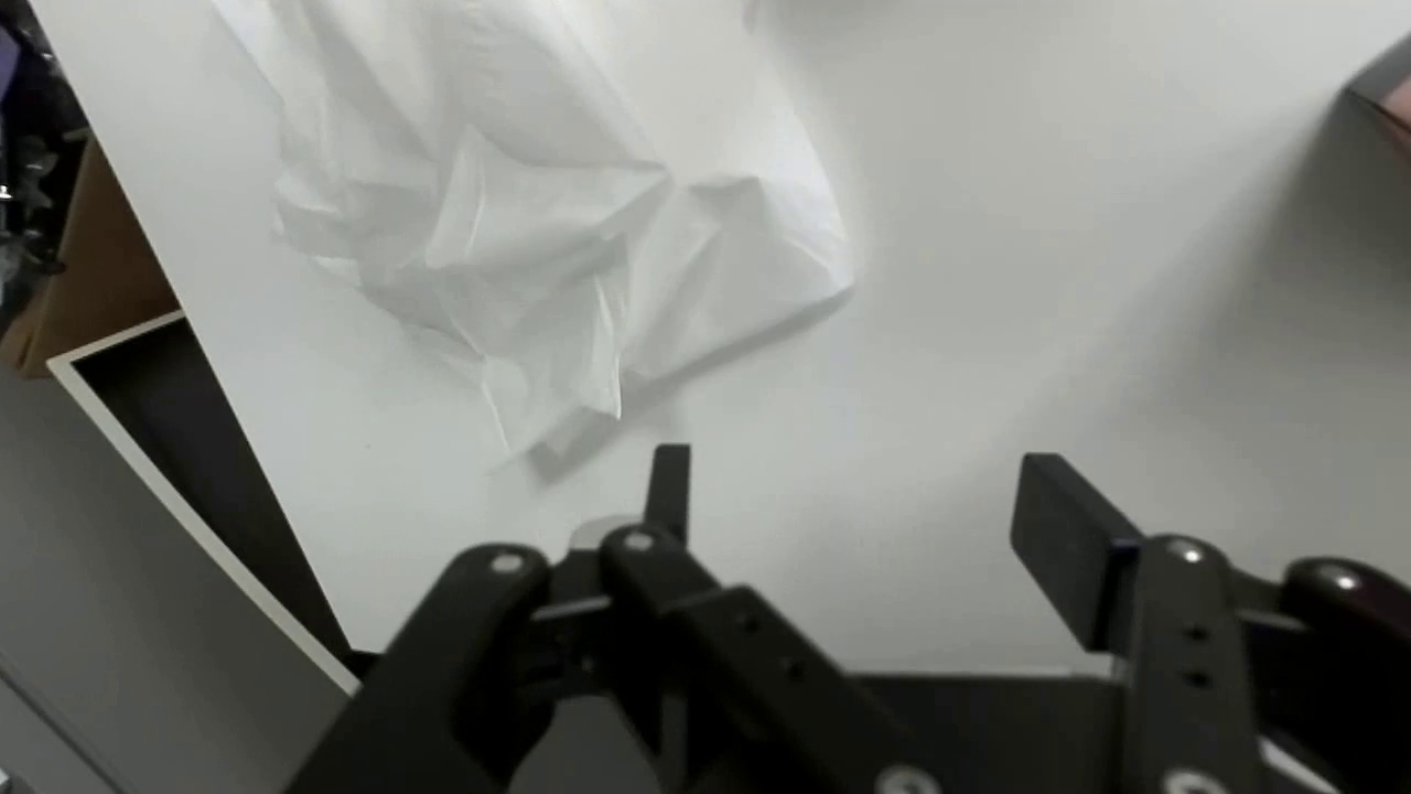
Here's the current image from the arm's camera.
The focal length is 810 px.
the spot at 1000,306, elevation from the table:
0 mm
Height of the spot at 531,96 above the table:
19 mm
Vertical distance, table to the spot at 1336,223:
0 mm
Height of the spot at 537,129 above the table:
19 mm
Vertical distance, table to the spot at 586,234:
40 mm
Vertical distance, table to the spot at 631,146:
20 mm
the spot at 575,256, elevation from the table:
42 mm
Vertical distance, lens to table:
287 mm
